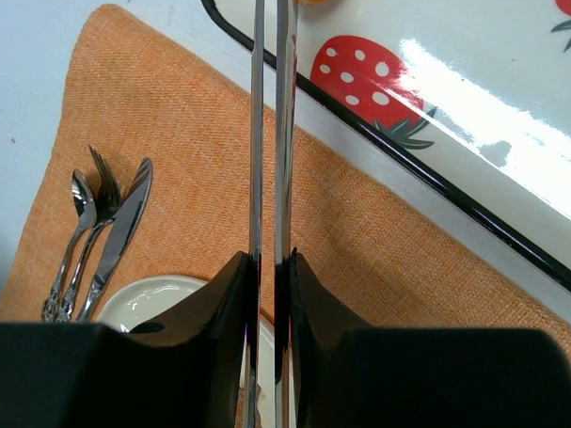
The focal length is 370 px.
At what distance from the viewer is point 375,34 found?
194 mm

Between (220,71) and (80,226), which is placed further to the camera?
(80,226)

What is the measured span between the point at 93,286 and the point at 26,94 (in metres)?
0.187

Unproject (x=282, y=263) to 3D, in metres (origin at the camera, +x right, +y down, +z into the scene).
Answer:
(-0.001, 0.017, 0.128)

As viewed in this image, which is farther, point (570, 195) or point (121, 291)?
point (121, 291)

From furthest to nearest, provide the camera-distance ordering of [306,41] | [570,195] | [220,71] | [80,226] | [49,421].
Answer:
[80,226], [220,71], [306,41], [570,195], [49,421]

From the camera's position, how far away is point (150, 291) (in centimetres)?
26.7

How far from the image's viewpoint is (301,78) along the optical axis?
20.4cm

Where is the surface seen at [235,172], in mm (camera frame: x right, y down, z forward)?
(-31, -25, 228)

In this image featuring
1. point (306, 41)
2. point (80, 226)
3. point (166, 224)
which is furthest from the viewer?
point (80, 226)

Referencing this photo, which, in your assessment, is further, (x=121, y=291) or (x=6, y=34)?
(x=6, y=34)

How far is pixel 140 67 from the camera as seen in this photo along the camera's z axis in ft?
0.808

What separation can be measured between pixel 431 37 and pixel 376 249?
110 millimetres

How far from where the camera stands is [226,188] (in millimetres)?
234

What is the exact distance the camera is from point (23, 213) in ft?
1.157

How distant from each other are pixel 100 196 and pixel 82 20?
0.142m

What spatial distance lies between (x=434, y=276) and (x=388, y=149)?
0.068m

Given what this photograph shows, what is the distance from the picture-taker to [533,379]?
1.21 inches

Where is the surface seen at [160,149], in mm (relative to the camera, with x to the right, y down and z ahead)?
(-87, -45, 256)

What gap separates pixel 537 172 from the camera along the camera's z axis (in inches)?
6.63

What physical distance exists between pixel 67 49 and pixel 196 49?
5.40 inches

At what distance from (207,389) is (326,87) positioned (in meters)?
0.177

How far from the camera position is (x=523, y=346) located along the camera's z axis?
3.3 cm
